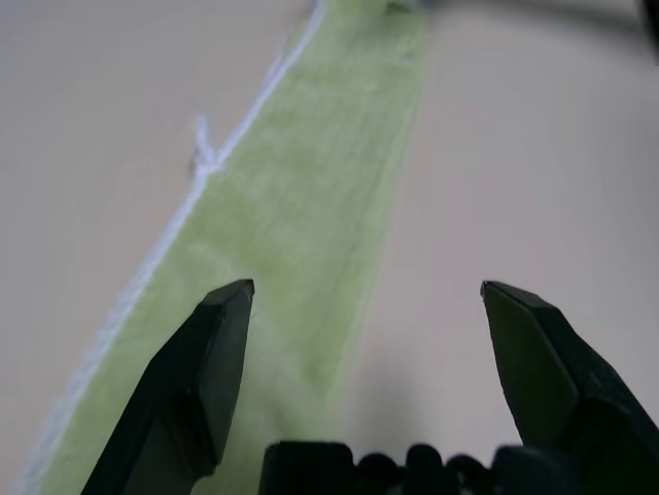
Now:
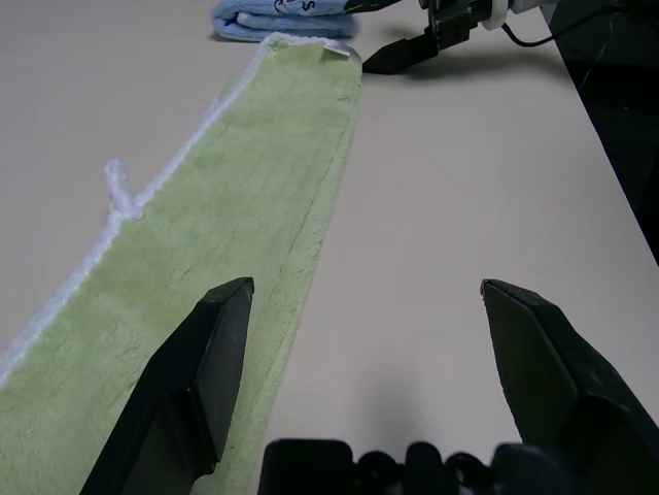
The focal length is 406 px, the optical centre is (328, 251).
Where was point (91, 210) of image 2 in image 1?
[175, 163]
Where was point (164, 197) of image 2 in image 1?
[242, 153]
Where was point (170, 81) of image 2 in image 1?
[235, 33]
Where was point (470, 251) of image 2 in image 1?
[534, 217]
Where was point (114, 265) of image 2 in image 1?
[204, 216]
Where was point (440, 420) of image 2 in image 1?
hidden
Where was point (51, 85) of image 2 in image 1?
[122, 35]
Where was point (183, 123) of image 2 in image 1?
[252, 77]
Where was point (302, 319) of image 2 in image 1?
[376, 273]
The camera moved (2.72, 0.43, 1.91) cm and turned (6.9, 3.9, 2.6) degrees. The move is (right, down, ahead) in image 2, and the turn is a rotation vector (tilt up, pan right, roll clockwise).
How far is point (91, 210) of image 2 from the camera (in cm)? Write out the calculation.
Same point in image 1: (175, 163)
Lens distortion: small
With the camera's turn undone = (175, 163) rotated by (-6.9, -3.9, -2.6) degrees = (143, 219)
Parallax in x = 143 - 91 = 52 px
Pixels from centre = 143 - 328 = -185 px
Depth = (focal length · move right - pixels from centre · move ahead) / parallax = (406 · 2.72 - (-185) · 1.91) / 52 = (1104.32 - (-353.35)) / 52 = 1457.67 / 52 = 28.0 cm
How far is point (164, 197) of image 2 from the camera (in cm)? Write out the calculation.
Same point in image 1: (242, 153)
Lens distortion: small
With the camera's turn undone = (242, 153) rotated by (-6.9, -3.9, -2.6) degrees = (212, 207)
Parallax in x = 212 - 164 = 48 px
Pixels from centre = 212 - 328 = -116 px
Depth = (focal length · move right - pixels from centre · move ahead) / parallax = (406 · 2.72 - (-116) · 1.91) / 48 = (1104.32 - (-221.56)) / 48 = 1325.88 / 48 = 27.6 cm
